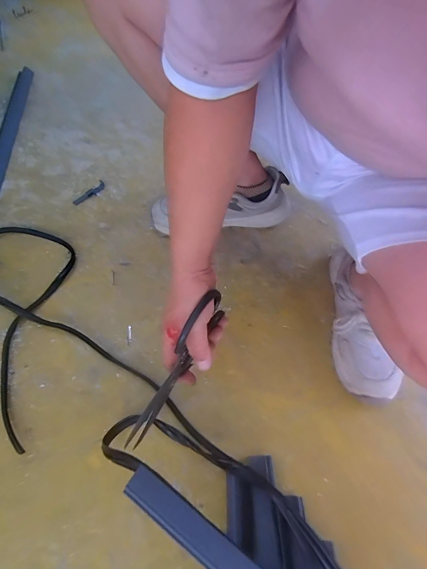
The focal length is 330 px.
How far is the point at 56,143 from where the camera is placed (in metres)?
0.741

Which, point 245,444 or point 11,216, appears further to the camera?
point 11,216

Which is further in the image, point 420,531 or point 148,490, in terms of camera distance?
point 420,531

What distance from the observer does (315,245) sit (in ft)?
2.142

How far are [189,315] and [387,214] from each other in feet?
0.712

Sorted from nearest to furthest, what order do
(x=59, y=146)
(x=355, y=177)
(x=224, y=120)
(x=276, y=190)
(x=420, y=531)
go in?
(x=224, y=120) → (x=355, y=177) → (x=420, y=531) → (x=276, y=190) → (x=59, y=146)

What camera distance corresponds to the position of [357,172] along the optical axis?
1.278ft

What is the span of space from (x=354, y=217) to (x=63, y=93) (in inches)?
31.61

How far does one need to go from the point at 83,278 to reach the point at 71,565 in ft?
1.277

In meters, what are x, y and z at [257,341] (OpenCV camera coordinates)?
(0.069, 0.091, 0.555)

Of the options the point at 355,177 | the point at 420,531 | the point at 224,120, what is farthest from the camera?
the point at 420,531

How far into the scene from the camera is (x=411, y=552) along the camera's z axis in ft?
1.445

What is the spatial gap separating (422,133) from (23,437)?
1.806 feet

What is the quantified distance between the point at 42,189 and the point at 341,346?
0.635 m

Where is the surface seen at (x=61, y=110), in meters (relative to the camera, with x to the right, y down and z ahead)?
(-0.377, -0.431, 0.785)

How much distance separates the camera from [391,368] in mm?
505

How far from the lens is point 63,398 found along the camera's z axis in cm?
48.3

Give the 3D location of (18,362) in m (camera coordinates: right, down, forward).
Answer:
(-0.298, 0.118, 0.496)

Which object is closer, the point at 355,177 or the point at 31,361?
the point at 355,177

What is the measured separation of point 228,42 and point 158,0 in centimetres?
23.0

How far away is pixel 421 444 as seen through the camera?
50.9 cm

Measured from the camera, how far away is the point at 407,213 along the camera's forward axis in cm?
29.9

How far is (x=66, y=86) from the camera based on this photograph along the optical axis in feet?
2.666
